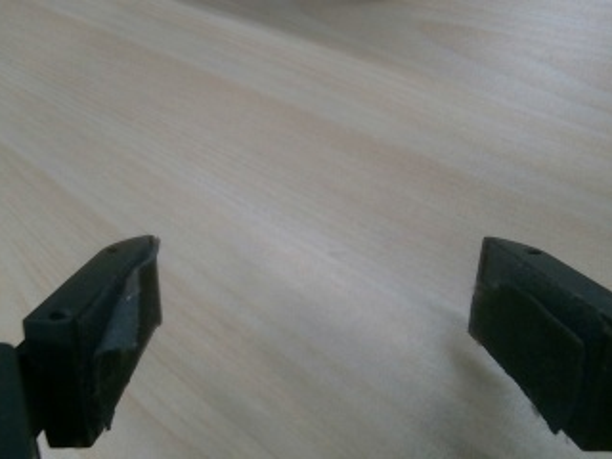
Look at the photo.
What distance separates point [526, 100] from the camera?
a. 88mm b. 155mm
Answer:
b. 155mm
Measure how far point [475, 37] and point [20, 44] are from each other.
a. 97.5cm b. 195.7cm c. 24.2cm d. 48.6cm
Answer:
c. 24.2cm
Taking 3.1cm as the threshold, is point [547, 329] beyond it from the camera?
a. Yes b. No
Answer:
a. Yes
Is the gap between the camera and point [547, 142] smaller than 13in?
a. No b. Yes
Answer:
b. Yes
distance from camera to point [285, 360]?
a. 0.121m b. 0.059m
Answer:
a. 0.121m
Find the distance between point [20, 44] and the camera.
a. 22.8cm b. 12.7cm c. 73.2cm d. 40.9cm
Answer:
a. 22.8cm
